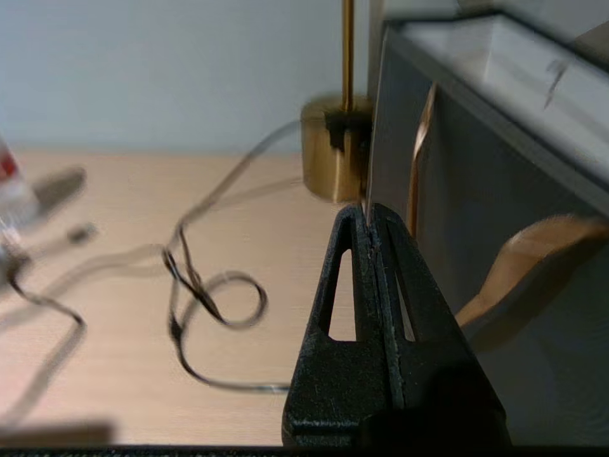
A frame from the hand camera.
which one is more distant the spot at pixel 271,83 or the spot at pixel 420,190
the spot at pixel 271,83

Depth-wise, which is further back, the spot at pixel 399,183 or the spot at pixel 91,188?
the spot at pixel 91,188

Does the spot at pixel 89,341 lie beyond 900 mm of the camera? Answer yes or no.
no

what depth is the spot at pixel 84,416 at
approx. 352 mm

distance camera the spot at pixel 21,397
approx. 368 mm

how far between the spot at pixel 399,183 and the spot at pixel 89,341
approx. 329 mm

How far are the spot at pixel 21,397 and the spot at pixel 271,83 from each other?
approx. 469 mm

